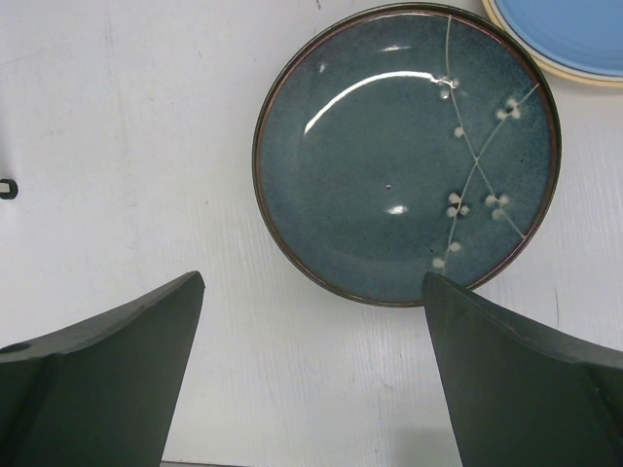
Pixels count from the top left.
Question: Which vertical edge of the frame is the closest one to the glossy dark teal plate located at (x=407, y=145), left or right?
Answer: right

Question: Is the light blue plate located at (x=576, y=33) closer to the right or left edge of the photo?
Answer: right

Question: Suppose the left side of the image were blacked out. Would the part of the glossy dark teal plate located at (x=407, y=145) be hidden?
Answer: no

